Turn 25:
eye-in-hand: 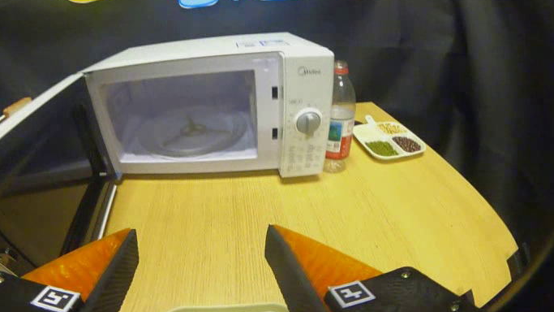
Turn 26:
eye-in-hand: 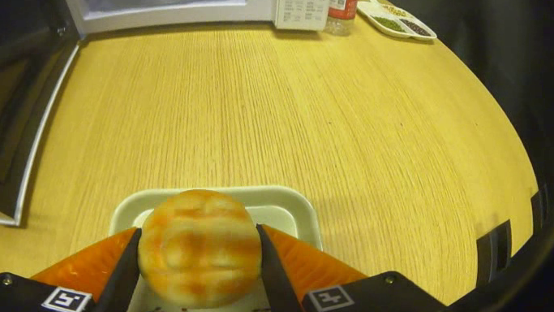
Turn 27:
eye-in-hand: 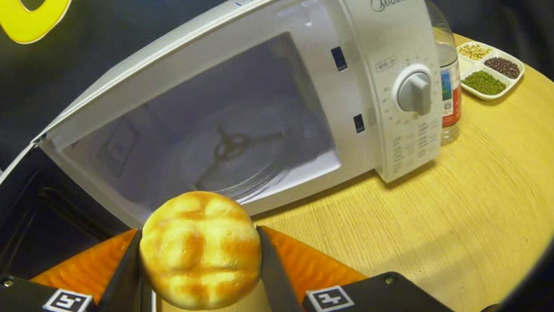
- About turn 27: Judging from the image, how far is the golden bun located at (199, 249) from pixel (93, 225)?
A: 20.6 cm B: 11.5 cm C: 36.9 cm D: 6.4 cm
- A
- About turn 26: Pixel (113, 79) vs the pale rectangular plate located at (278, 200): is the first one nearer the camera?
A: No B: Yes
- A
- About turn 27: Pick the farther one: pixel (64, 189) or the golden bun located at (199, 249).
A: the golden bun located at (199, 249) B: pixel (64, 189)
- B
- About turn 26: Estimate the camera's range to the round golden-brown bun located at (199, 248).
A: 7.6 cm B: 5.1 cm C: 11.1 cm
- C
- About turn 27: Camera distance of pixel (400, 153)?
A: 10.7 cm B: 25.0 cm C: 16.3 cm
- B
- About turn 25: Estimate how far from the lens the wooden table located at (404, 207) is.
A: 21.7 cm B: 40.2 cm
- B
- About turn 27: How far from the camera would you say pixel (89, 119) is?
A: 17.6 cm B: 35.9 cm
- A
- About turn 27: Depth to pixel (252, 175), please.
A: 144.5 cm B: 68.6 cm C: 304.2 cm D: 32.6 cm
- D
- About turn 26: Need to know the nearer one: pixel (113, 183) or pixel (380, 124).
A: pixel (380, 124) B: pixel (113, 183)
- B
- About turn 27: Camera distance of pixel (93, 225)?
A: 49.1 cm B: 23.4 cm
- B
